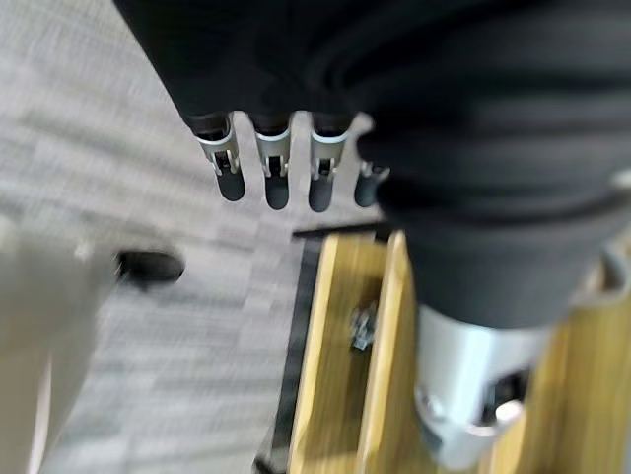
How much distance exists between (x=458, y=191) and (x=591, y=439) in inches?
23.34

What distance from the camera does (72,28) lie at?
499 mm

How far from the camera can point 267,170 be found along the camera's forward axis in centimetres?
16.4

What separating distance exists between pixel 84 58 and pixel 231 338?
57.4cm

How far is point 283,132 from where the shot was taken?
0.136 m

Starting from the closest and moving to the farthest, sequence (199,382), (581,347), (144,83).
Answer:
1. (581,347)
2. (144,83)
3. (199,382)

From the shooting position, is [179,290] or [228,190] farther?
[179,290]

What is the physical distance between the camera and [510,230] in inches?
1.94

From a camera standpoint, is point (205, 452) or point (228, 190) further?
point (205, 452)

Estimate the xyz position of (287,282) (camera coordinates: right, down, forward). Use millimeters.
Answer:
(-88, 67, 758)

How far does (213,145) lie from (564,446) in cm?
62.1

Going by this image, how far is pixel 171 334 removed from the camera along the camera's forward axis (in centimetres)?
60.9

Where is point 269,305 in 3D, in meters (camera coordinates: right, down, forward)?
(-0.126, 0.119, 0.731)

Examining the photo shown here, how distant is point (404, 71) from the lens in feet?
0.161

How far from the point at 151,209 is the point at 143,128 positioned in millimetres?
148

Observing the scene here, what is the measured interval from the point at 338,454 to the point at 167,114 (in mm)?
805

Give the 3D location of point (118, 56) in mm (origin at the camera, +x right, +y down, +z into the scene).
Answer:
(-358, -349, 538)

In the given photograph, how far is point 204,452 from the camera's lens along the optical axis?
2.150 feet

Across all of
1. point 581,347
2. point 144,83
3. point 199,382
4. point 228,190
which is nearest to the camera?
point 228,190

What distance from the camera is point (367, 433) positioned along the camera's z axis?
1.659 ft

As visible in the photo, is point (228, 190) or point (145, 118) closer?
point (228, 190)

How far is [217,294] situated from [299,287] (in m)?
0.204

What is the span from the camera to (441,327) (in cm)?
6.0
